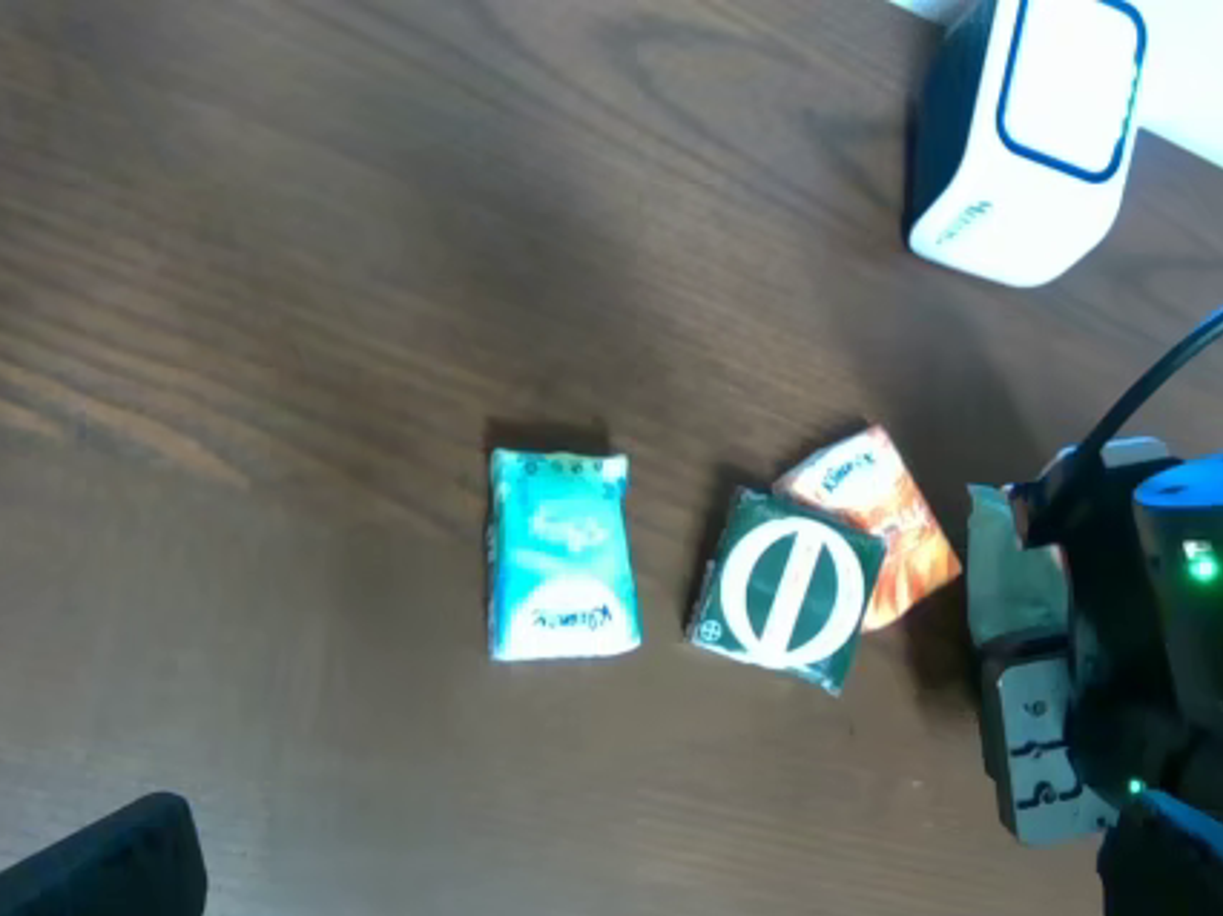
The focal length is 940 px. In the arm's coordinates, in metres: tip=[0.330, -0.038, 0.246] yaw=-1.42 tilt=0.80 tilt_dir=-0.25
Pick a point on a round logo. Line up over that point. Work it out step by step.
Round logo: pixel (819, 547)
Going straight down, the gripper lands at: (372, 794)
Error right in the picture: about 0.155 m
Error up in the picture: about 0.092 m
Picture right, in the arm's axes = (cos(yaw), sin(yaw)) = (cos(-1.42), sin(-1.42)) = (0.150, -0.989)
Picture up, in the arm's axes = (-sin(yaw), cos(yaw)) = (0.989, 0.150)
Move = error right * picture right + error up * picture up = 0.155 * (0.150, -0.989) + 0.092 * (0.989, 0.150) = (0.114, -0.139) m
Target = tip + move = (0.330, -0.038) + (0.114, -0.139) = (0.444, -0.177) m
Length of the move = sqrt(0.114^2 + (-0.139)^2) = 0.180 m
Lined up already (within 0.02 m)? 0.180 >= 0.02, so no
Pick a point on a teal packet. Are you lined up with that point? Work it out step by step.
Teal packet: pixel (564, 587)
Going straight down, the gripper lands at: (372, 794)
Error right in the picture: about 0.056 m
Error up in the picture: about 0.071 m
Picture right, in the arm's axes = (cos(yaw), sin(yaw)) = (cos(-1.42), sin(-1.42)) = (0.150, -0.989)
Picture up, in the arm's axes = (-sin(yaw), cos(yaw)) = (0.989, 0.150)
Move = error right * picture right + error up * picture up = 0.056 * (0.150, -0.989) + 0.071 * (0.989, 0.150) = (0.079, -0.045) m
Target = tip + move = (0.330, -0.038) + (0.079, -0.045) = (0.409, -0.083) m
Length of the move = sqrt(0.079^2 + (-0.045)^2) = 0.091 m
Lined up (within 0.02 m)? 0.091 >= 0.02, so no
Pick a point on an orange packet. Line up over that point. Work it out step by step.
Orange packet: pixel (851, 478)
Going straight down, the gripper lands at: (372, 794)
Error right in the picture: about 0.180 m
Error up in the picture: about 0.127 m
Picture right, in the arm's axes = (cos(yaw), sin(yaw)) = (cos(-1.42), sin(-1.42)) = (0.150, -0.989)
Picture up, in the arm's axes = (-sin(yaw), cos(yaw)) = (0.989, 0.150)
Move = error right * picture right + error up * picture up = 0.180 * (0.150, -0.989) + 0.127 * (0.989, 0.150) = (0.153, -0.159) m
Target = tip + move = (0.330, -0.038) + (0.153, -0.159) = (0.483, -0.197) m
Length of the move = sqrt(0.153^2 + (-0.159)^2) = 0.221 m
Lined up already (within 0.02 m)? 0.221 >= 0.02, so no
